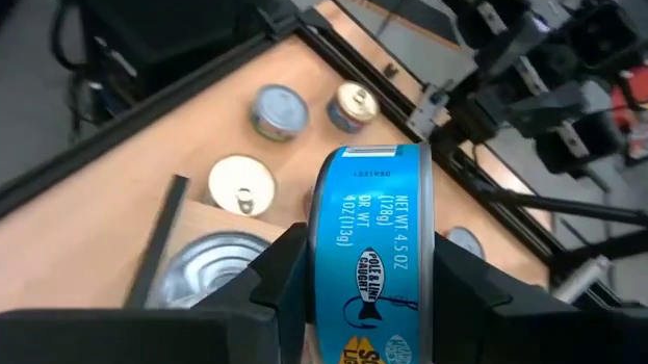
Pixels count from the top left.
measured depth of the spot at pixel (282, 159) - 51.8 centimeters
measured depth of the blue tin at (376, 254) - 8.4 centimeters
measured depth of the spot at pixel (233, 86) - 53.5 centimeters
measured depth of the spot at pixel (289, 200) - 49.2 centimeters
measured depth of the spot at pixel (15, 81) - 107.5 centimeters
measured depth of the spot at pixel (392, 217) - 8.6 centimeters
